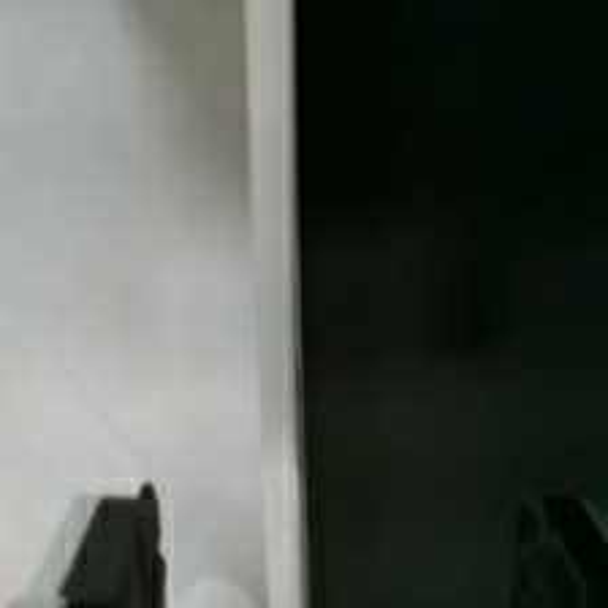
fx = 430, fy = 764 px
Estimate the real-world distance between point x=215, y=175 and point x=470, y=413.
7.1 centimetres or so.
Estimate how far from the lens point x=25, y=77 is.
It's 9.1 centimetres away.
So how far is point x=226, y=123 from point x=25, y=77?
4.2 centimetres or so.
Point x=470, y=413 is how far from the camera?
The depth is 10.9 centimetres.
